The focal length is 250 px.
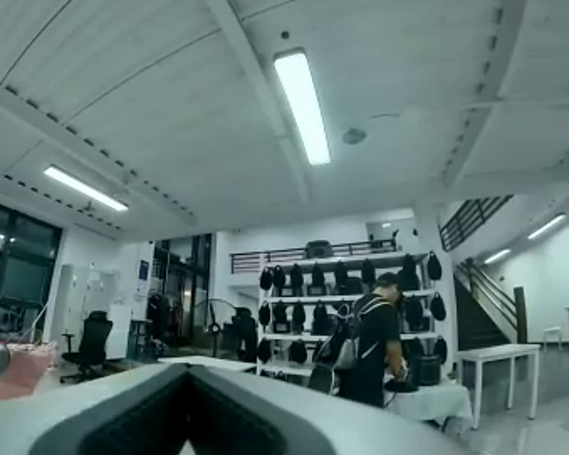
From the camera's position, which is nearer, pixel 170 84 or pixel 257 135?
pixel 170 84

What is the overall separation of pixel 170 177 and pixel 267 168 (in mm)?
1231

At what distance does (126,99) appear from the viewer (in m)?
1.738

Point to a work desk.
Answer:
(497, 351)

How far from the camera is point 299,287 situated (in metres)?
3.020

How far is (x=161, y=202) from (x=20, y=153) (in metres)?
2.030

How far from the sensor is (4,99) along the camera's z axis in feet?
3.661

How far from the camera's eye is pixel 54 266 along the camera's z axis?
308.0 cm

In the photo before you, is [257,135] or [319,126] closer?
[319,126]

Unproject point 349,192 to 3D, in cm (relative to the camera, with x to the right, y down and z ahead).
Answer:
(93.6, -49.5, 377.8)

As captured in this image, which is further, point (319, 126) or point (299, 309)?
point (299, 309)

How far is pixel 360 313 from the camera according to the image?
184.3cm

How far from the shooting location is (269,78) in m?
1.808

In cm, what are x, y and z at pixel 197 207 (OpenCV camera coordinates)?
(-135.3, -33.3, 383.8)

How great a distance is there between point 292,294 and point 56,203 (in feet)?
13.134

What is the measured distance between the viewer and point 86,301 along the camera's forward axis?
3.095 meters

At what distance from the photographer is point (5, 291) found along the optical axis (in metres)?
2.148

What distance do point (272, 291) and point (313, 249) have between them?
699mm
